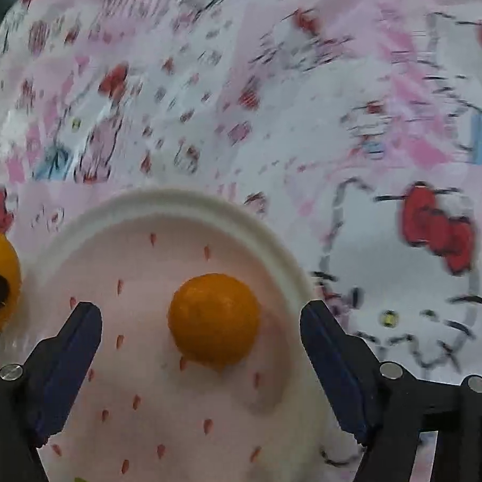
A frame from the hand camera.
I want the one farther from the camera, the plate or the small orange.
The plate.
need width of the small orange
4 cm.
